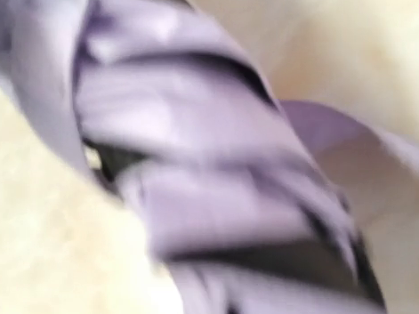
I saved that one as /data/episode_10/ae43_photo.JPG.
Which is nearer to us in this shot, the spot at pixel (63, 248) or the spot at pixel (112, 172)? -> the spot at pixel (112, 172)
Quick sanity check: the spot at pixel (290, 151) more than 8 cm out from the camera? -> yes
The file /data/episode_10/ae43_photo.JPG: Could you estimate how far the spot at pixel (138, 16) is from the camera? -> 11.2 cm
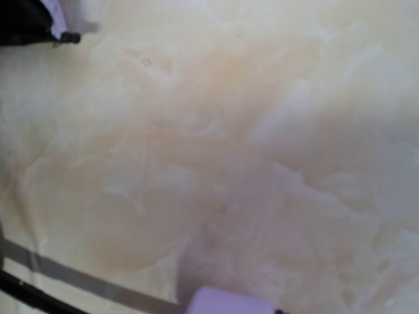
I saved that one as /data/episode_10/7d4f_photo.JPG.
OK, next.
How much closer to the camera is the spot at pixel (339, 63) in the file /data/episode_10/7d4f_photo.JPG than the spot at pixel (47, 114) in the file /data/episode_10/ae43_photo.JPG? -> 2.7 cm
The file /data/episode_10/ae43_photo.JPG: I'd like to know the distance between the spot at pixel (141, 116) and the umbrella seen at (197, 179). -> 2.1 cm
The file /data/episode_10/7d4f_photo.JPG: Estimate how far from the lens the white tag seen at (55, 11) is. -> 11.1 cm
